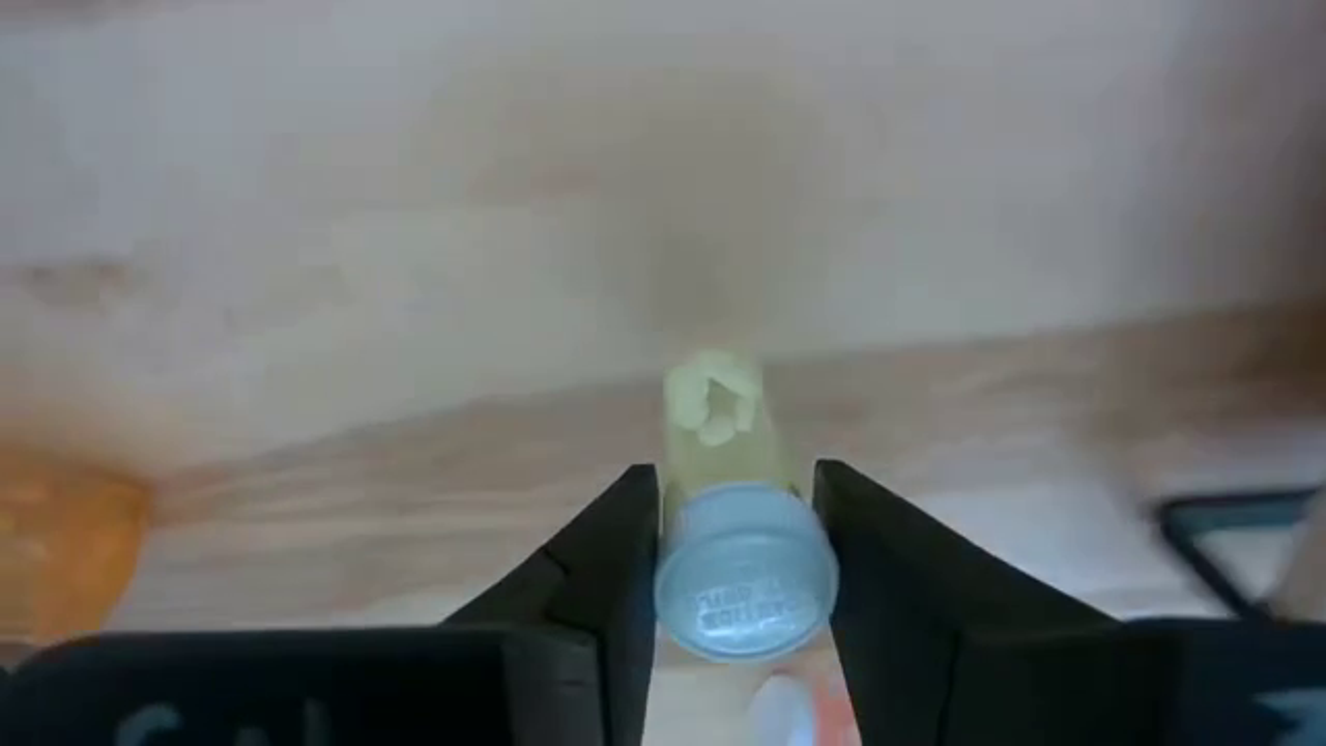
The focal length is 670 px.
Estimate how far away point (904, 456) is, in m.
0.171
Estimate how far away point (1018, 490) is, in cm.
17.7
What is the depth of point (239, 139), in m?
0.131
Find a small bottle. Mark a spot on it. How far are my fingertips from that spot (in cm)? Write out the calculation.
Where the fingertips would meet: at (731, 497), depth ≈ 11.0 cm
Small bottle: at (748, 568), depth ≈ 8.5 cm
Ahead = object depth − fingertip depth = 8.5 − 11.0 = -2.5 cm
Right of the fingertips ≈ 0.0 cm
Down from the fingertips ≈ 0.5 cm
Straight-line distance = √(ahead² + right² + down²) = √((-2.5)² + 0.0² + 0.5²) = 2.5 cm
